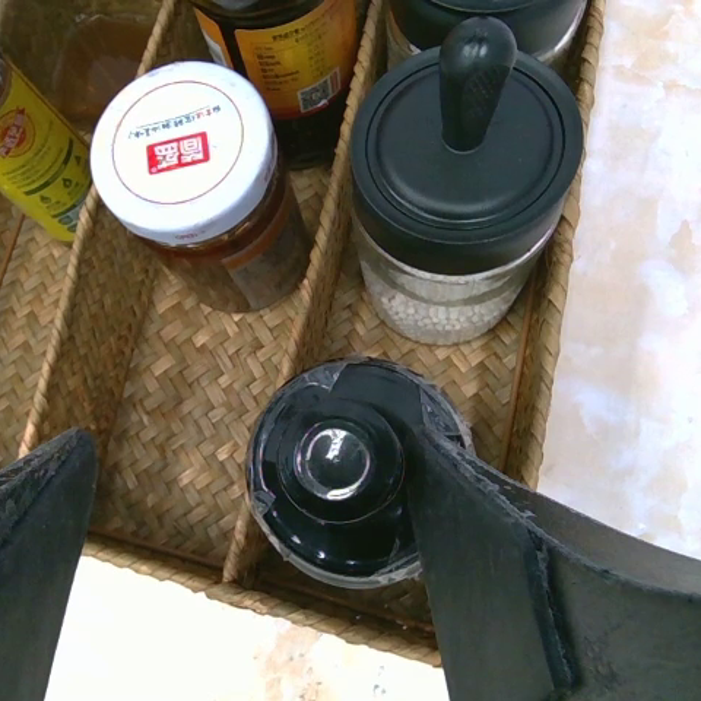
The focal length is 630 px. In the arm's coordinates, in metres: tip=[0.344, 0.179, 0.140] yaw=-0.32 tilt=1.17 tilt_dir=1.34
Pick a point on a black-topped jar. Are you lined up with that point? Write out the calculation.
Black-topped jar: pixel (345, 415)
Going straight down, the gripper lands at: (255, 446)
Offset right in the image ≈ 0.023 m
Offset up in the image ≈ 0.002 m
Image right, in the arm's axes = (cos(yaw), sin(yaw)) = (cos(-0.32), sin(-0.32)) = (0.949, -0.315)
Image up, in the arm's axes = (-sin(yaw), cos(yaw)) = (0.315, 0.949)
Move = offset right × image right + offset up × image up = 0.023 × (0.949, -0.315) + 0.002 × (0.315, 0.949) = (0.022, -0.005) m
New position = tip + move = (0.344, 0.179) + (0.022, -0.005) = (0.366, 0.174) m
Length of the move = √(0.022² + (-0.005)²) = 0.023 m
Lined up (within 0.02 m)? 0.023 ≥ 0.02, so no
